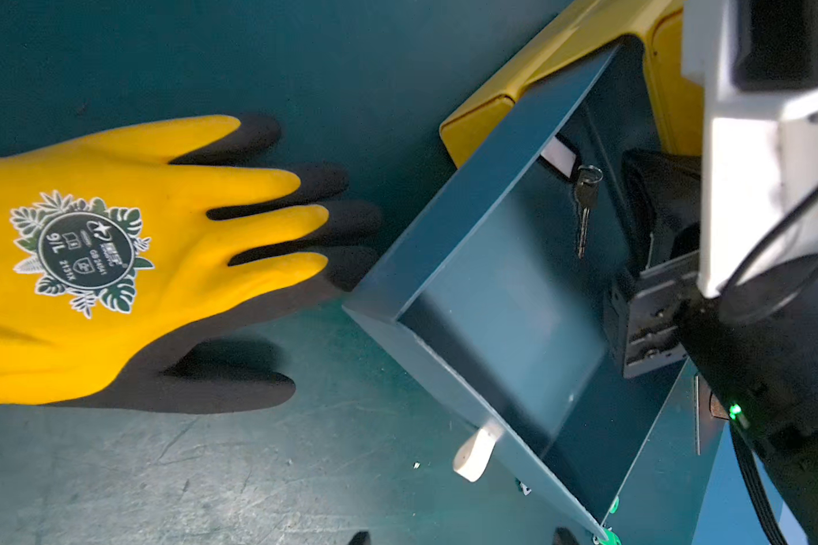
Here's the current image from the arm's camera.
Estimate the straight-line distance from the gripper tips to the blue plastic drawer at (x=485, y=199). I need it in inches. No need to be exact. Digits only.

4

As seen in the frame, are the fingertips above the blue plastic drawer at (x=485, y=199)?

no

